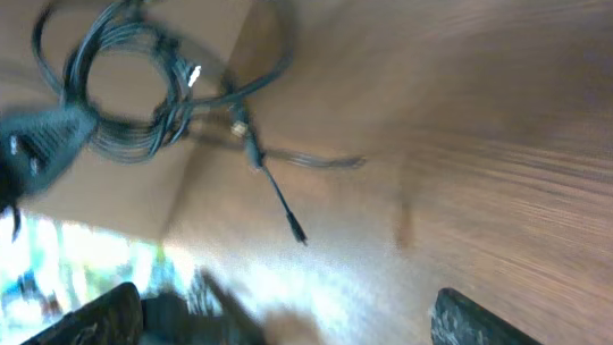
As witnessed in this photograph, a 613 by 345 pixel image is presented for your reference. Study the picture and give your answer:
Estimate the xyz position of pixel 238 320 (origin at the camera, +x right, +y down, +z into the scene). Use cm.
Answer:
(-11.5, 25.1, 62.1)

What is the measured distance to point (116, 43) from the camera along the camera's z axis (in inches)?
10.59

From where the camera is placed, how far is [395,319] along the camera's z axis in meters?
0.400

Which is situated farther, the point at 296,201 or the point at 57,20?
the point at 57,20

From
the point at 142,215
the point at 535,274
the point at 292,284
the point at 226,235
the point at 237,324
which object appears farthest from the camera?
the point at 142,215

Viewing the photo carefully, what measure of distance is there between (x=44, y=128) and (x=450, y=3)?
484mm

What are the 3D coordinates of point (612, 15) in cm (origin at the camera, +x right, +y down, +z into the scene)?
(27.0, -13.9, 33.5)

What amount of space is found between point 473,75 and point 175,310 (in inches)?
19.78

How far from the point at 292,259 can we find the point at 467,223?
0.281 m

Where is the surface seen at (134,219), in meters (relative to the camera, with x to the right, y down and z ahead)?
(-0.489, 0.134, 1.024)

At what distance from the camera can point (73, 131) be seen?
0.280 meters

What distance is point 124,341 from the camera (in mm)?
83

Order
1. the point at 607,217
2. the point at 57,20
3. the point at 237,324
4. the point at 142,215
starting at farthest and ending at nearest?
the point at 142,215 → the point at 57,20 → the point at 237,324 → the point at 607,217

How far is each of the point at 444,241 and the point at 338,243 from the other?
154 millimetres

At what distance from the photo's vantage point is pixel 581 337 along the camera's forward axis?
27.9 centimetres

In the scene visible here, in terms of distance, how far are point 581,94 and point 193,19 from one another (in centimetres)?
95.0

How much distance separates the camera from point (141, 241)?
104.0 cm

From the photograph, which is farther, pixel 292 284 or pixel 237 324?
pixel 237 324

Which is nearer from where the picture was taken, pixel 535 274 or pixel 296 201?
pixel 535 274

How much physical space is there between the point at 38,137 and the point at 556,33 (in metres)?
0.476

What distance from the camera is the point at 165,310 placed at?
20.58 inches

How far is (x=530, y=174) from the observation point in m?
0.342

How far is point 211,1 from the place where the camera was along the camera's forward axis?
1.032 m
